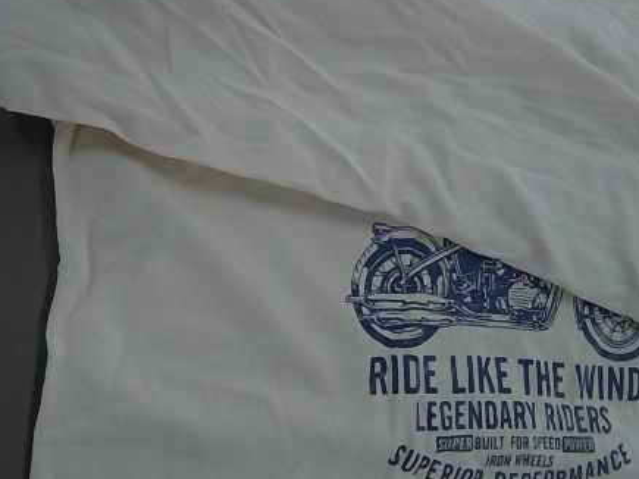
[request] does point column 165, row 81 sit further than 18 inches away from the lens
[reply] no
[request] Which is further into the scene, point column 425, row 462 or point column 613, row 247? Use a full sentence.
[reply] Comparing how far point column 425, row 462 and point column 613, row 247 are from the camera, the farther is point column 613, row 247.
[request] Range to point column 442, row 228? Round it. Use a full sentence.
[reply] From the viewpoint of this photo, point column 442, row 228 is 13 inches away.
